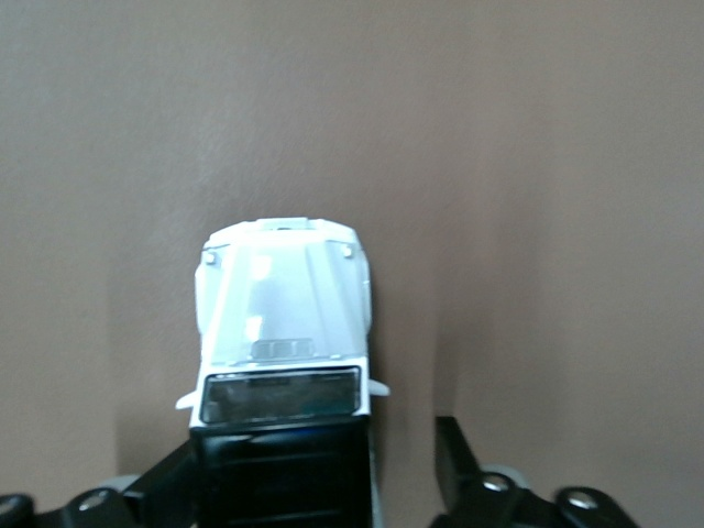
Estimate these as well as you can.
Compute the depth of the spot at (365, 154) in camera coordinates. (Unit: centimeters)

14.7cm.

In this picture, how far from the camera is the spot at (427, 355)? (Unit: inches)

6.0in.

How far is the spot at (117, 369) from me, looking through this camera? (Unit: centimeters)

14.7cm.

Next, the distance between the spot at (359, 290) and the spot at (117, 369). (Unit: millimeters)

88mm.

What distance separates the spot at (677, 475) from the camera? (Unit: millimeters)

162mm.

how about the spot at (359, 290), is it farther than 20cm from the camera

No.

